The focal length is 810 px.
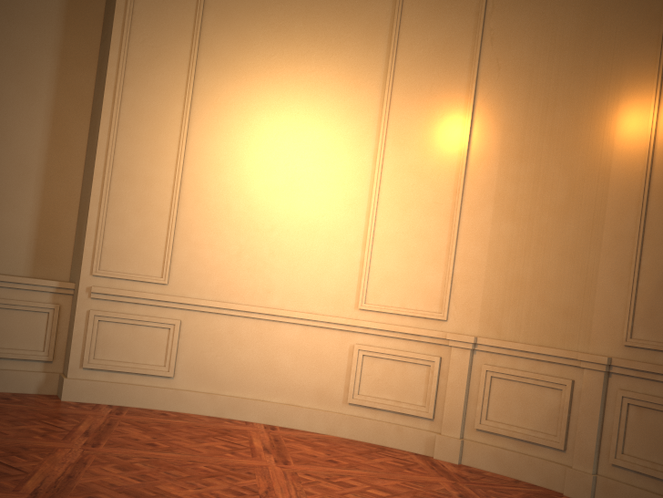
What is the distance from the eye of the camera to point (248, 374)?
246 inches

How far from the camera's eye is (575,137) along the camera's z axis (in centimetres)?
529

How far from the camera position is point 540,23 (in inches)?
220

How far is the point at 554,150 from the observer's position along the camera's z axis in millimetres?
5390

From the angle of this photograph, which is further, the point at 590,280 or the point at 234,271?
the point at 234,271

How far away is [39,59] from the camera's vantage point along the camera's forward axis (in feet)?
21.6

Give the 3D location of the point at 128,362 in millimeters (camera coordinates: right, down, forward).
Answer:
(-1567, 879, 6247)

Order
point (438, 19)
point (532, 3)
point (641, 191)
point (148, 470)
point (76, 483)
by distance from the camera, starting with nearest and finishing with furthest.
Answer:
point (76, 483), point (148, 470), point (641, 191), point (532, 3), point (438, 19)

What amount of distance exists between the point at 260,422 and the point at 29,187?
2637 millimetres

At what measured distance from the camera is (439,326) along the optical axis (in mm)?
5770

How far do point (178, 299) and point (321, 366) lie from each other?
1221 mm

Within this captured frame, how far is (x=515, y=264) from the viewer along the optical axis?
18.0ft

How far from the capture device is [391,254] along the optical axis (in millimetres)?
6014

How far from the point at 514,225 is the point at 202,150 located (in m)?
2.49

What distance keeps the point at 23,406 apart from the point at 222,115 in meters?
2.62

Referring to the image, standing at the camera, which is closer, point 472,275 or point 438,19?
point 472,275

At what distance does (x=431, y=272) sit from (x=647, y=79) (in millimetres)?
1931

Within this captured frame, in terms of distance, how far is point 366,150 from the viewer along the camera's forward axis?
20.3ft

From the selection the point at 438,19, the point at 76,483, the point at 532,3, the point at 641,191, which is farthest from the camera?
the point at 438,19

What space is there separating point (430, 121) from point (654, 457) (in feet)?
9.22

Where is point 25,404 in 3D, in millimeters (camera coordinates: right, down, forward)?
(-2183, 1111, 5775)

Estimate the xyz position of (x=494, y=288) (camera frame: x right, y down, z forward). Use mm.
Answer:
(1124, 275, 5553)

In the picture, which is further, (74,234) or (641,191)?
(74,234)
